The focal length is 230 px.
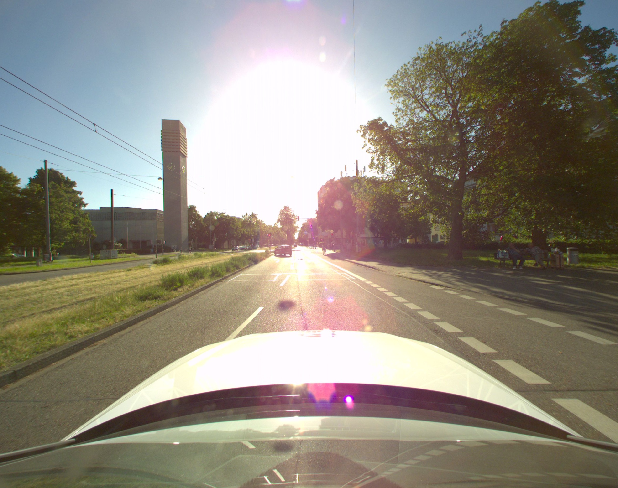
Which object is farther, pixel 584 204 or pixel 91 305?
pixel 584 204

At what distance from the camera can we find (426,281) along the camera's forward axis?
8.76m

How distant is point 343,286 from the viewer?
8.22 m

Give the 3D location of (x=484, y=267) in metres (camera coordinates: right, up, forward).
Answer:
(8.56, -1.11, 11.10)

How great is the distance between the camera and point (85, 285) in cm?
882

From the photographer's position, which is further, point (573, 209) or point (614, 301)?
point (573, 209)

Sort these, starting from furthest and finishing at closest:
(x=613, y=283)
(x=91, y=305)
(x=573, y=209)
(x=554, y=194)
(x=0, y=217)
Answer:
(x=0, y=217)
(x=554, y=194)
(x=573, y=209)
(x=613, y=283)
(x=91, y=305)

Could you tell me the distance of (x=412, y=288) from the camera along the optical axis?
24.5 ft

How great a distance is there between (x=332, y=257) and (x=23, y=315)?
76.6 ft

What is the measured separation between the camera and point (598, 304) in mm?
5420

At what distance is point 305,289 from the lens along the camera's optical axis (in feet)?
24.4

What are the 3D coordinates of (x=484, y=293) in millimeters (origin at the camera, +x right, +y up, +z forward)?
(5099, -1409, 6653)

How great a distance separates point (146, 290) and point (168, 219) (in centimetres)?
7488

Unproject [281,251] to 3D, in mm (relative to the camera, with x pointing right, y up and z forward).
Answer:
(-3562, -889, 30376)

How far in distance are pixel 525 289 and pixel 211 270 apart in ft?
39.7

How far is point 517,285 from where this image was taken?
7.22 metres

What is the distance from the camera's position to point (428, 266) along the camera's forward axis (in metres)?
12.6

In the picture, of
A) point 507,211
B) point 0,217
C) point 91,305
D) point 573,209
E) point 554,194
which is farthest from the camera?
point 0,217

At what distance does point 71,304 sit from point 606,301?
13.1 metres

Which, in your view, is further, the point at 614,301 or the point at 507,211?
the point at 507,211

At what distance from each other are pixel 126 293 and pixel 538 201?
18873 millimetres

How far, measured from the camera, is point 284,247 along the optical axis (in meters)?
30.7

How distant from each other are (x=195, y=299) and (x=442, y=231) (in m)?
21.5
